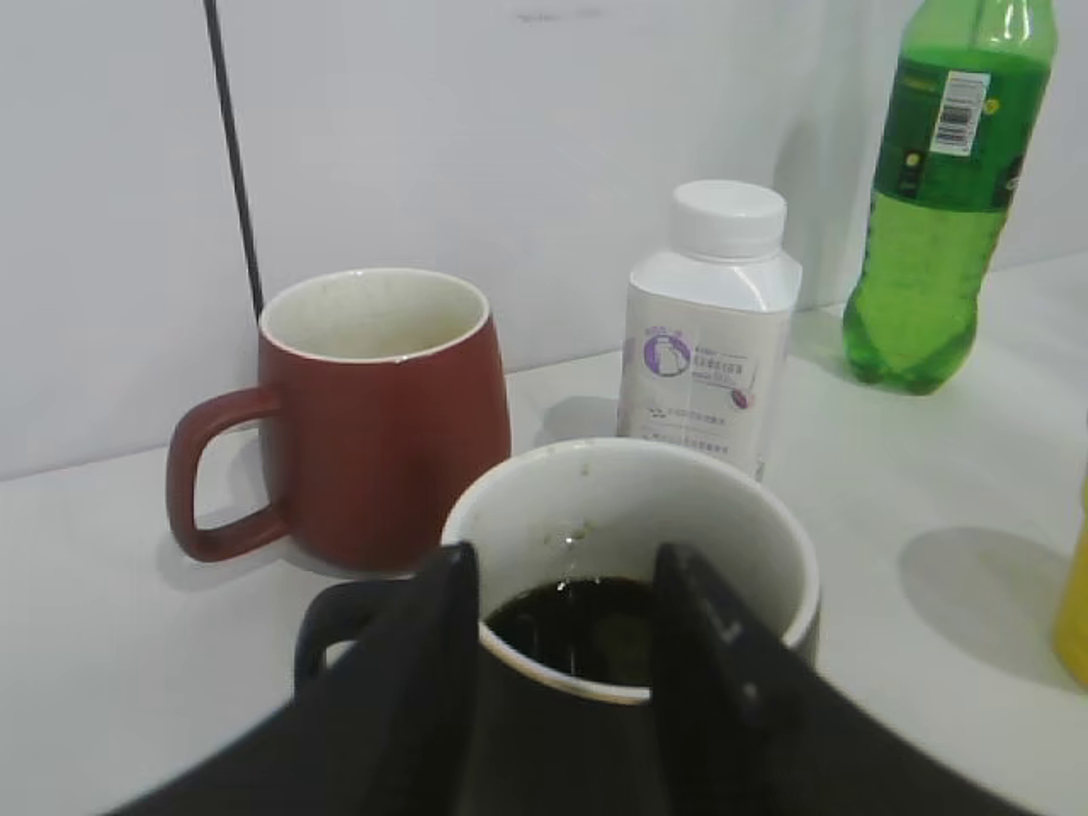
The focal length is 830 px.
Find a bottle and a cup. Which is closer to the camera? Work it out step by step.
Bottle: pixel (973, 75), depth ≈ 34.4 cm
Cup: pixel (379, 398), depth ≈ 25.8 cm
Depths: 25.8 < 34.4
Closer: cup
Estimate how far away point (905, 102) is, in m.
0.365
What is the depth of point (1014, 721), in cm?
24.1
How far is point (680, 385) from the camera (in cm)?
29.4
